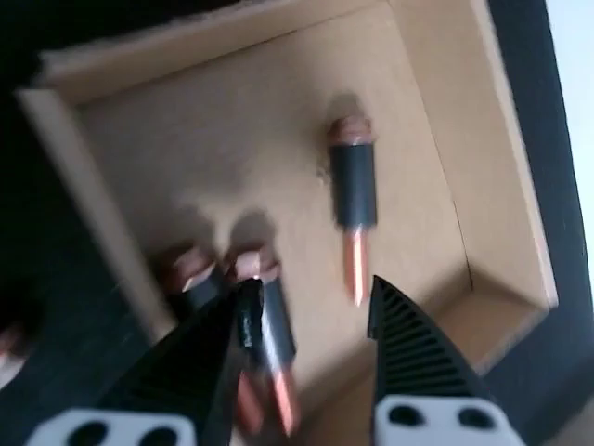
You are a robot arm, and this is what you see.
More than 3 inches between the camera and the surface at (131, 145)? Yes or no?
yes
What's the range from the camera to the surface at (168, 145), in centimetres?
~14.7 centimetres
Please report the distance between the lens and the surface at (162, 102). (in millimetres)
~145 millimetres
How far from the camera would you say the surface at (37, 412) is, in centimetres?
~13.9 centimetres
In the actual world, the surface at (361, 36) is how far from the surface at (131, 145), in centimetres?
~10.3 centimetres
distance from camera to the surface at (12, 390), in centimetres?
~13.5 centimetres
